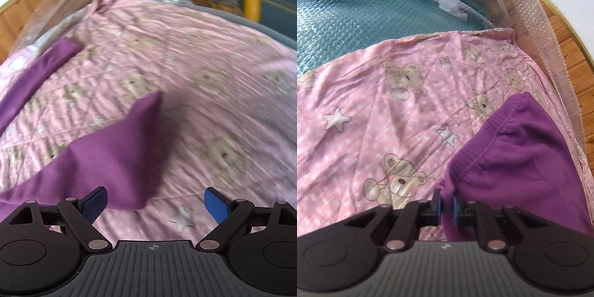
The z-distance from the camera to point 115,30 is 0.402 m.
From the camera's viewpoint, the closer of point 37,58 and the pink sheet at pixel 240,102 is the pink sheet at pixel 240,102.
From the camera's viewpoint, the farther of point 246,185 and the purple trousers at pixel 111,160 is the purple trousers at pixel 111,160.
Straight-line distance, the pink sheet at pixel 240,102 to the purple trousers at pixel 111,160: 0.187 m.
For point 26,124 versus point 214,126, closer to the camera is point 214,126.
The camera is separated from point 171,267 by 0.047 m.
